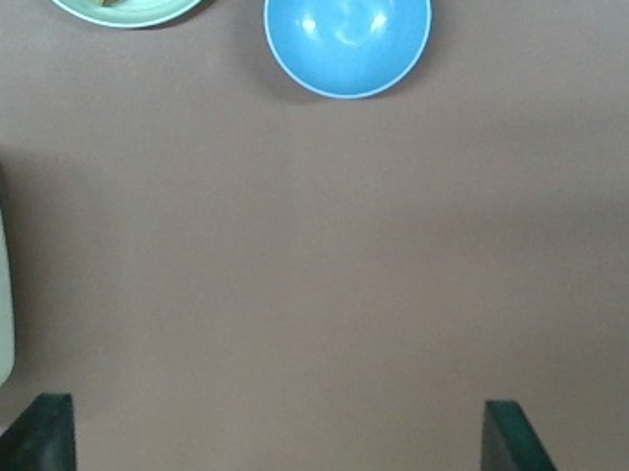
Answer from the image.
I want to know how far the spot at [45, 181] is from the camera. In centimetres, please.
About 64.5 centimetres.

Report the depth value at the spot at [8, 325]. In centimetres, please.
About 65.2 centimetres.

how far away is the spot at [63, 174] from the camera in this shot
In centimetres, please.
About 64.4 centimetres.

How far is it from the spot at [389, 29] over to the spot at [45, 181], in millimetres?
About 345 millimetres.

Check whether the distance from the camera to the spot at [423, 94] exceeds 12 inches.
Yes.

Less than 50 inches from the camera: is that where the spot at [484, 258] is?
Yes.

